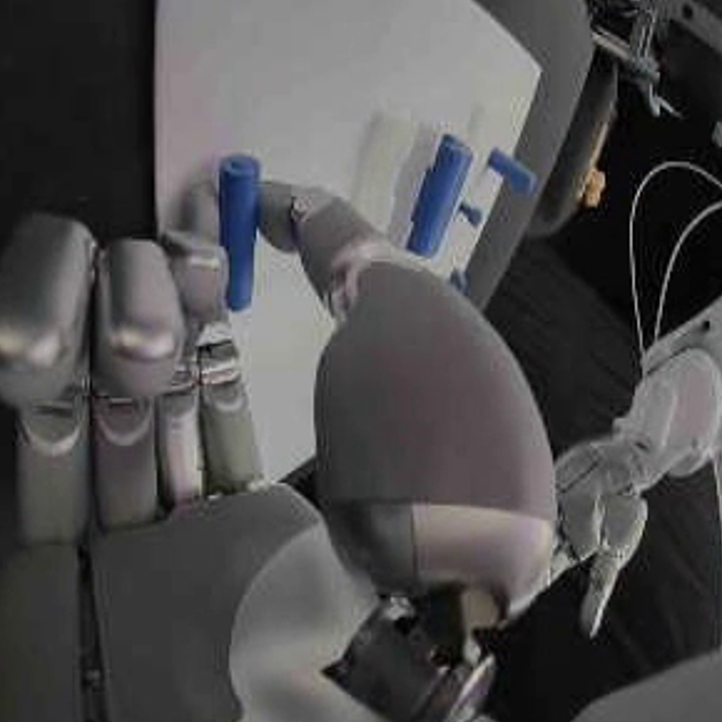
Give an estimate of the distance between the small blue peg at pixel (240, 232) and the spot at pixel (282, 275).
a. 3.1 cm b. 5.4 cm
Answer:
b.
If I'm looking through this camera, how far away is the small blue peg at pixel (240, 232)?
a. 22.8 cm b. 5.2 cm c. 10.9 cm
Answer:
c.
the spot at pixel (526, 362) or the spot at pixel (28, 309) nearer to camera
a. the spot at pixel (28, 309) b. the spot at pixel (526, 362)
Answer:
a.
